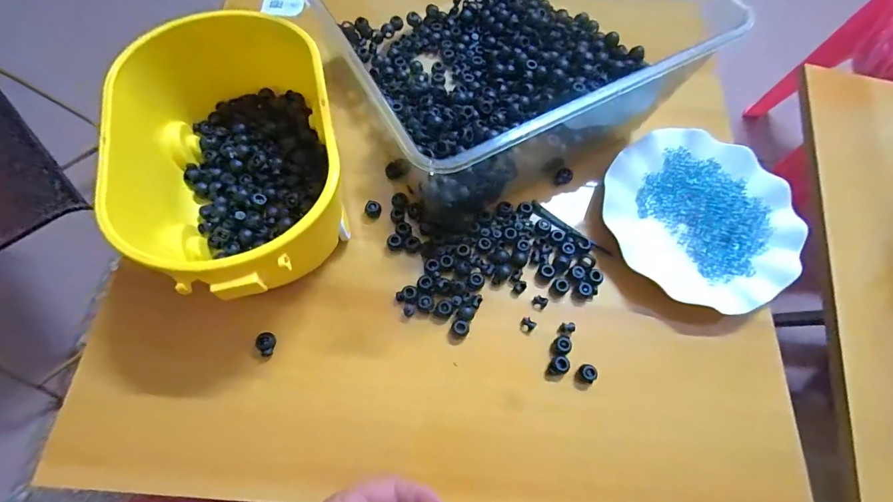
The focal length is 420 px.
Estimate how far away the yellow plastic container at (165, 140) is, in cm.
35.8
